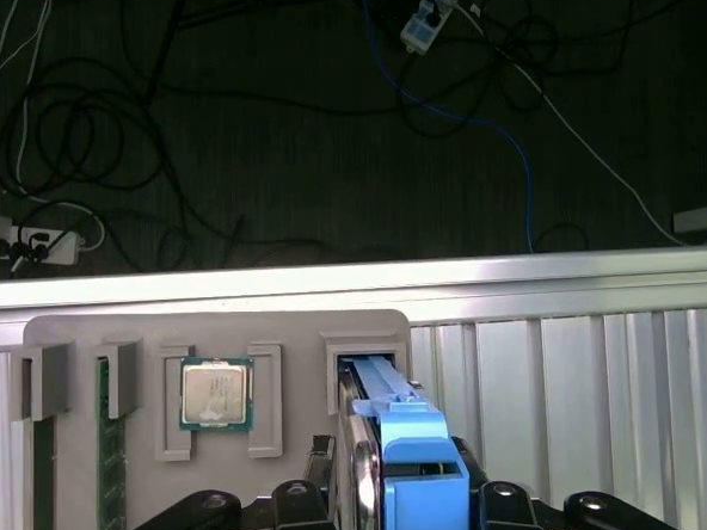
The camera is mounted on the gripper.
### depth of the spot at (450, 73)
Approx. 45.4 in

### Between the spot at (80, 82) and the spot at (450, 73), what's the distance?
Approx. 34.3 in

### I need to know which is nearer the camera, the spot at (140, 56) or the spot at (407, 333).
The spot at (407, 333)

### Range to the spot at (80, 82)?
Approx. 43.3 in

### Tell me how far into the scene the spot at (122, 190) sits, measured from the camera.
Approx. 42.9 in

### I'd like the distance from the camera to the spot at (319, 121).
Approx. 44.2 in

